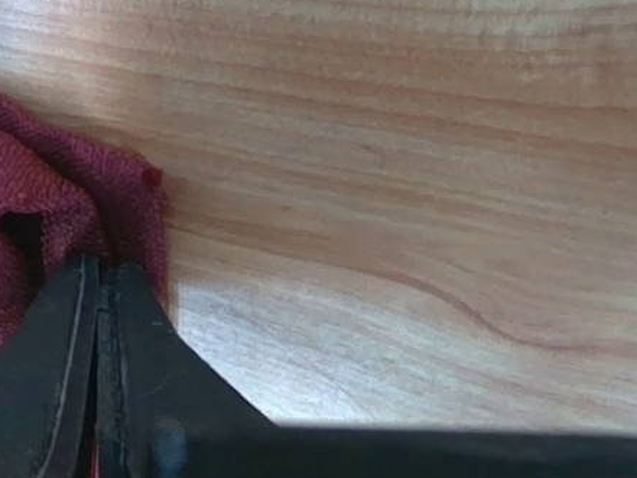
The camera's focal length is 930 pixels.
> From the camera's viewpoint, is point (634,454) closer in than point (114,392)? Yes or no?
Yes
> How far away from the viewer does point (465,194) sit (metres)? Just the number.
0.12
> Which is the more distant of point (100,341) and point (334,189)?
point (334,189)
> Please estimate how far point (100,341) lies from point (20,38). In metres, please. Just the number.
0.06
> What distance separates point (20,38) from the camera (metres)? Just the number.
0.14
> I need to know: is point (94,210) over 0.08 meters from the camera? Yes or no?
Yes
